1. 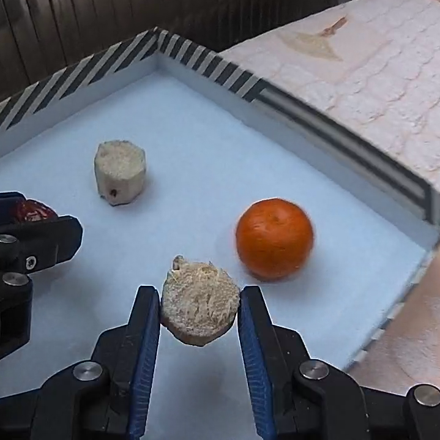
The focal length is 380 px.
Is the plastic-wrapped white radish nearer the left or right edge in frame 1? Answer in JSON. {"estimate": "left"}
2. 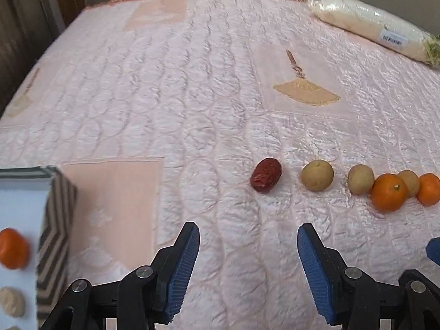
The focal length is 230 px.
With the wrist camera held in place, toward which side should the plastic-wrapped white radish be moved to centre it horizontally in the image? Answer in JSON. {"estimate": "left"}
